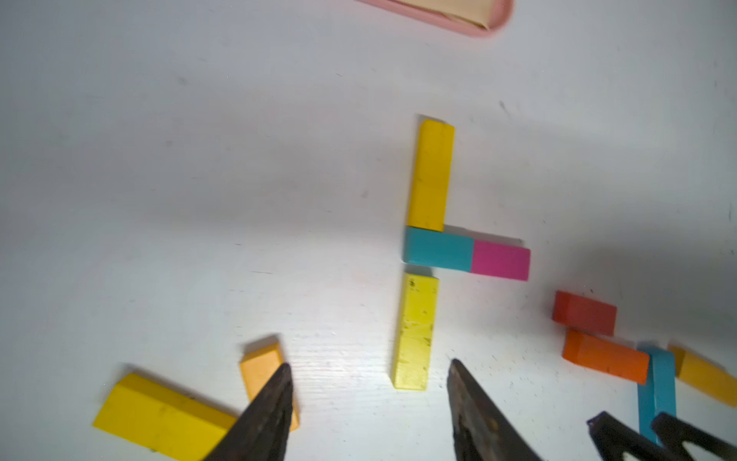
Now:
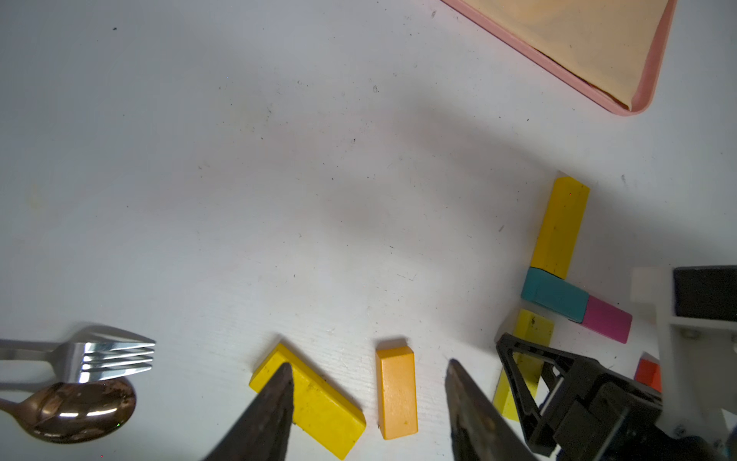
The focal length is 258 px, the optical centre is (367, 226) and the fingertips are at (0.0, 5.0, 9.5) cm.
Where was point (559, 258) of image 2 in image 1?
[431, 210]
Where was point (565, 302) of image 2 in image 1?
[446, 254]
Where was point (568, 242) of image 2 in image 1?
[439, 190]
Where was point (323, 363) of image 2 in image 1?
[187, 381]
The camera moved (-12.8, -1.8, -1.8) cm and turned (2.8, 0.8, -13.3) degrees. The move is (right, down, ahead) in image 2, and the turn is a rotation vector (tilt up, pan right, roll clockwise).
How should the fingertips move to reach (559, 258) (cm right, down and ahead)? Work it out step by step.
Match in image 1: (431, 210)
Lens distortion: small
Corrected for the turn = (431, 210) rotated by (-2.8, -0.8, 13.3) degrees = (428, 237)
Shift in x = 428 - 559 = -131 px
Pixels from centre = 428 - 367 = 61 px
Depth = (focal length * move right - pixels from centre * move ahead) / shift = (258 * (-12.8) - 61 * (-1.8)) / (-131) = (-3302.4 - (-109.8)) / (-131) = -3192.6 / (-131) = 24.4 cm
Right of the camera = (x - centre x) * depth / focal length = (559 - 367) * 24.4 / 258 = 18.2 cm
Down from the camera = (y - centre y) * depth / focal length = (258 - 226) * 24.4 / 258 = 3.0 cm
From the fingertips = (right, down, depth) - fingertips = (18.2, 3.0, 24.4) - (0.0, 5.0, 9.5) = (18.2, -2.0, 14.9) cm
Between the fingers? no
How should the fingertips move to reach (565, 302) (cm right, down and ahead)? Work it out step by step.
Match in image 1: (446, 254)
Lens distortion: small
Corrected for the turn = (446, 254) rotated by (-2.8, -0.8, 13.3) degrees = (433, 284)
Shift in x = 433 - 565 = -132 px
Pixels from centre = 433 - 367 = 66 px
Depth = (focal length * move right - pixels from centre * move ahead) / shift = (258 * (-12.8) - 66 * (-1.8)) / (-132) = (-3302.4 - (-118.8)) / (-132) = -3183.6 / (-132) = 24.1 cm
Right of the camera: about 18.5 cm
Down from the camera: about 6.6 cm
From the fingertips = (right, down, depth) - fingertips = (18.5, 6.6, 24.1) - (0.0, 5.0, 9.5) = (18.5, 1.6, 14.6) cm
Between the fingers? no
